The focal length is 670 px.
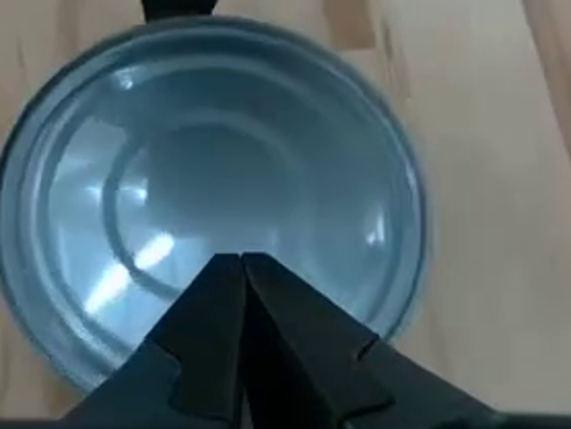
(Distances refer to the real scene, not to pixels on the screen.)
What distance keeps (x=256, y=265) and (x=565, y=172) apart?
11.0 cm

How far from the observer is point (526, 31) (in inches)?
7.65

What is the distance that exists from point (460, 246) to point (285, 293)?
9.0cm

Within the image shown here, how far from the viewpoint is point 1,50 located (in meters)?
0.172

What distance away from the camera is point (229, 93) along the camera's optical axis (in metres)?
0.130

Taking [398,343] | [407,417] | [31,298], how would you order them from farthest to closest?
[398,343]
[31,298]
[407,417]

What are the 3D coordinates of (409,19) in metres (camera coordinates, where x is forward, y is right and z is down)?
(0.191, 0.034, -0.055)

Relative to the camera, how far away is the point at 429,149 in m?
0.177

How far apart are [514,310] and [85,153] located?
0.344ft

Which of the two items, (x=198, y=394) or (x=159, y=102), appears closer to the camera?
(x=198, y=394)

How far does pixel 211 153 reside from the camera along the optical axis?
0.421 feet

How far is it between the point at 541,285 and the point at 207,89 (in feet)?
0.307

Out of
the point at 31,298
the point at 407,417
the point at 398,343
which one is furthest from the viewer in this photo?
the point at 398,343

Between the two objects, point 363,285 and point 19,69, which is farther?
point 19,69

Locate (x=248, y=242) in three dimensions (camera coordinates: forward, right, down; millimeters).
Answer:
(125, -7, 5)

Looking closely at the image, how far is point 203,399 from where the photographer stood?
0.062 metres

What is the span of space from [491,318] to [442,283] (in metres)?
0.013

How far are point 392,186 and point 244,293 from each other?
50mm

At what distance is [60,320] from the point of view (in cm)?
11.6

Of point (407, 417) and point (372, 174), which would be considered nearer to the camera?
point (407, 417)

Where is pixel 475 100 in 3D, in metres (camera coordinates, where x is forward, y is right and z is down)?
(0.184, 0.049, -0.031)

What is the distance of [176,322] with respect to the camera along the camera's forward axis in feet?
0.257

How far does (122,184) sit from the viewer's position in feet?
0.408
